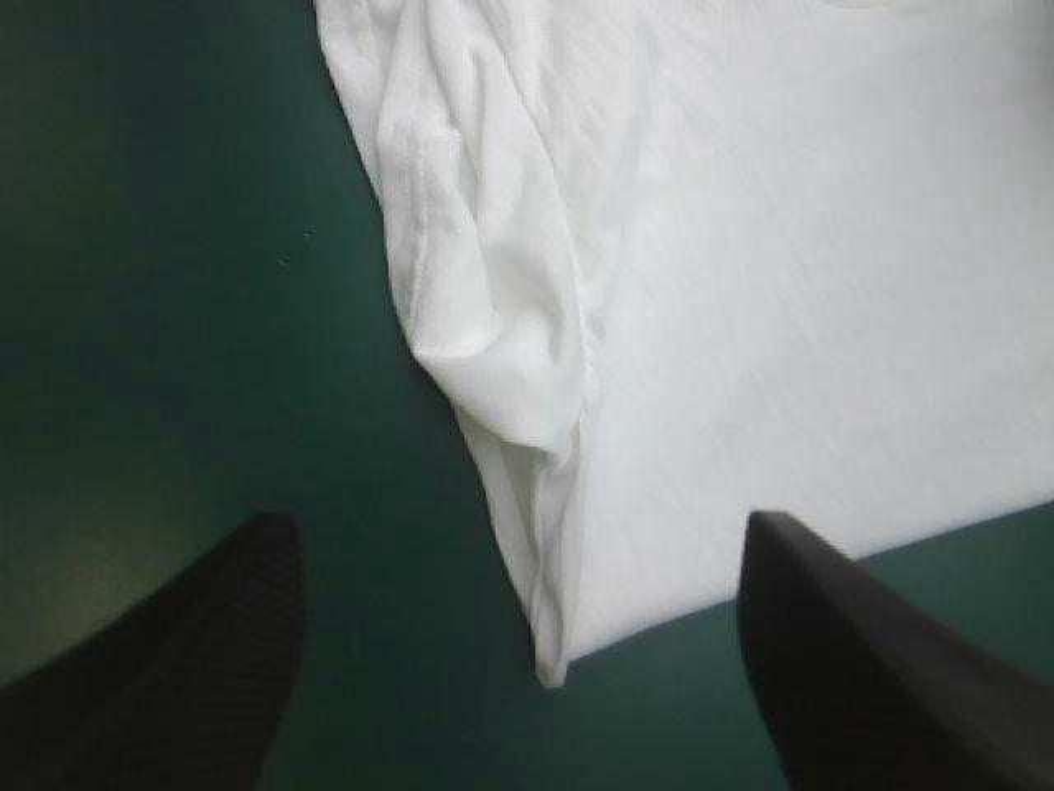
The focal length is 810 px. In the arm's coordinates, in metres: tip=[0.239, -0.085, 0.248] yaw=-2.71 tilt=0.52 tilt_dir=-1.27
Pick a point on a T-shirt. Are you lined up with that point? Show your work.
T-shirt: at (776, 295)
Going straight down, the gripper lands at: (491, 517)
Gap right in the image ~ 0.110 m
Gap up in the image ~ 0.079 m
Image right, in the arm's axes = (cos(yaw), sin(yaw)) = (cos(-2.71), sin(-2.71)) = (-0.908, -0.418)
Image up, in the arm's axes = (-sin(yaw), cos(yaw)) = (0.418, -0.908)
Move = gap right * image right + gap up * image up = 0.110 * (-0.908, -0.418) + 0.079 * (0.418, -0.908) = (-0.067, -0.118) m
New position = tip + move = (0.239, -0.085) + (-0.067, -0.118) = (0.172, -0.203) m
Length of the move = sqrt((-0.067)**2 + (-0.118)**2) = 0.136 m
Lined up (within 0.02 m)? 0.136 >= 0.02, so no
